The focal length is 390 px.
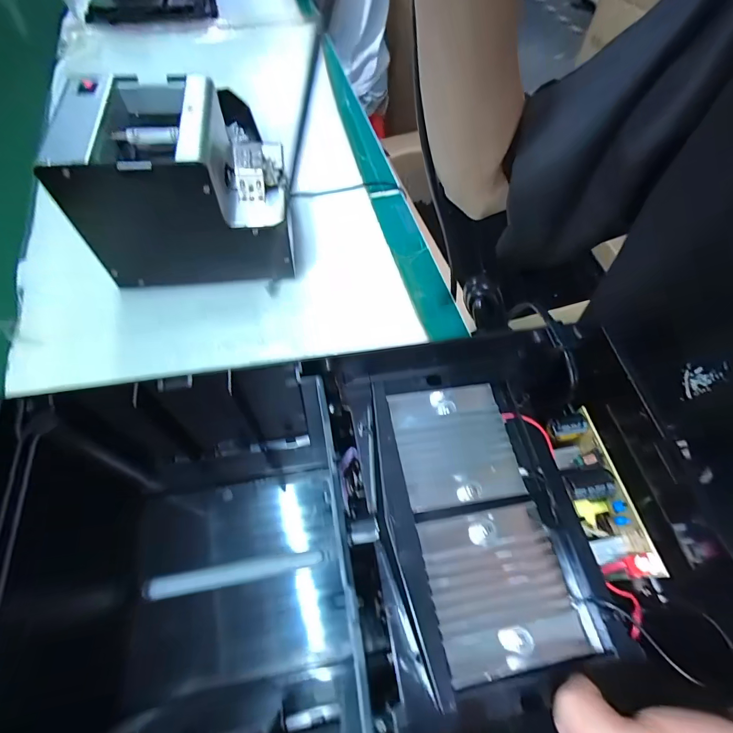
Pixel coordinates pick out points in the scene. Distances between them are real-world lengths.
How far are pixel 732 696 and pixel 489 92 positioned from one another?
1.135 ft

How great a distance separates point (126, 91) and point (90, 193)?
12.0cm

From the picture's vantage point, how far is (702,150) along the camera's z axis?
202mm

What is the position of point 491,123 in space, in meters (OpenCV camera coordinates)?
(0.082, -0.160, 0.260)

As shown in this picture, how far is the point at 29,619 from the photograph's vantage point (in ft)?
0.791

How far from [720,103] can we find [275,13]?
83.8 cm

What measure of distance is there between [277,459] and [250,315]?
156 millimetres

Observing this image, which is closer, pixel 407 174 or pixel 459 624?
pixel 459 624

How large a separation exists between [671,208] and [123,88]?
442 mm

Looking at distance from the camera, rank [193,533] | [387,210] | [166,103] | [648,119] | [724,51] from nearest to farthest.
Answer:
[724,51]
[648,119]
[193,533]
[166,103]
[387,210]

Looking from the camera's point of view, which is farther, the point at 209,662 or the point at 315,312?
the point at 315,312

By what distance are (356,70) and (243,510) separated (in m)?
1.087

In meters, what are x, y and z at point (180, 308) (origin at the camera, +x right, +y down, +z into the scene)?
(-0.192, -0.060, 0.408)

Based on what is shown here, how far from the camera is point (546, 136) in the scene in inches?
9.95

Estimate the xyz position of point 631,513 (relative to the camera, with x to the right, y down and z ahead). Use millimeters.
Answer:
(156, 86, 231)

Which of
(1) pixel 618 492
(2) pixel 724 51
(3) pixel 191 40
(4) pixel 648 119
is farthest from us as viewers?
(3) pixel 191 40

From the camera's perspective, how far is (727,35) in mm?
174

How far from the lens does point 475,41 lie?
20.6cm

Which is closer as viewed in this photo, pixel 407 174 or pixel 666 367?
pixel 666 367

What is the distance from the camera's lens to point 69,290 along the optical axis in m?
0.393

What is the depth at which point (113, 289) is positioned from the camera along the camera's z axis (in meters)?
0.399

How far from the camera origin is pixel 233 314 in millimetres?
401

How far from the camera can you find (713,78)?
7.27 inches
